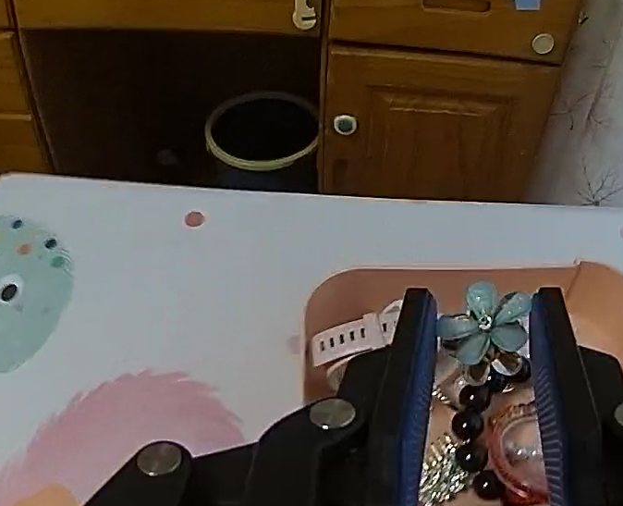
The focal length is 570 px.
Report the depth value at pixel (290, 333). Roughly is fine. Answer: About 12 in from the camera.
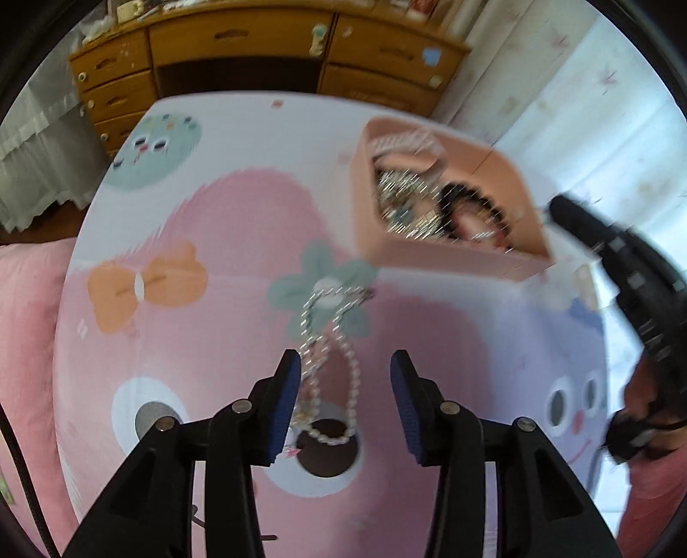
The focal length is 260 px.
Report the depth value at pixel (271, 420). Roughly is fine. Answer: About 3 in from the camera.
